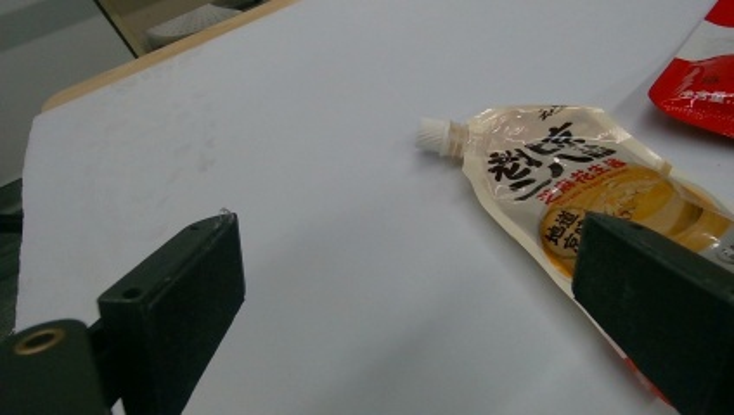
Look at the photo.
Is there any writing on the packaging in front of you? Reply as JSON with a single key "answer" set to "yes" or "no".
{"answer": "yes"}

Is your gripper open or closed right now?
My gripper is open, with its two fingers spread wide apart.

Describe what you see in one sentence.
A cream-coloured spouted pouch with Chinese writing lies on a white tabletop between my dark gripper fingers, with part of a red and white packet at the right edge.

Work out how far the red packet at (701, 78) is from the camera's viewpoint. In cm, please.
19.6 centimetres

